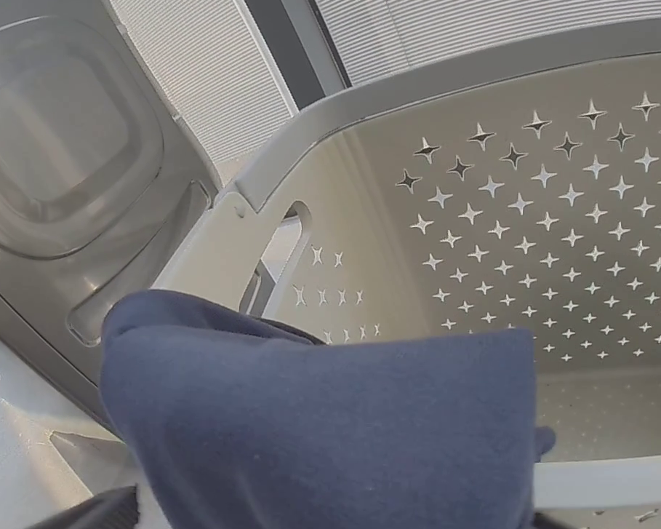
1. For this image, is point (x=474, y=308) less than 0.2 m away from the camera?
No
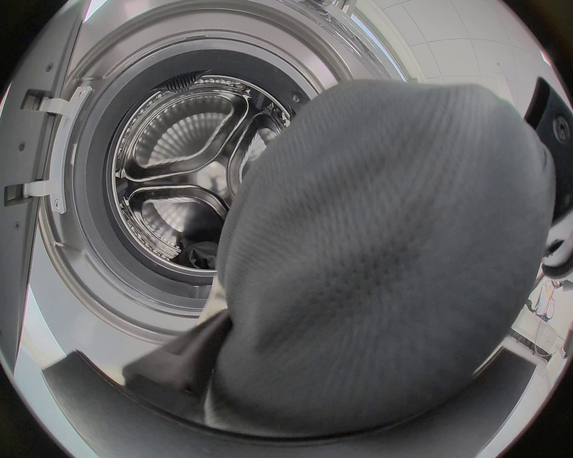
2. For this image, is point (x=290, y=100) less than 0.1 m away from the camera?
No
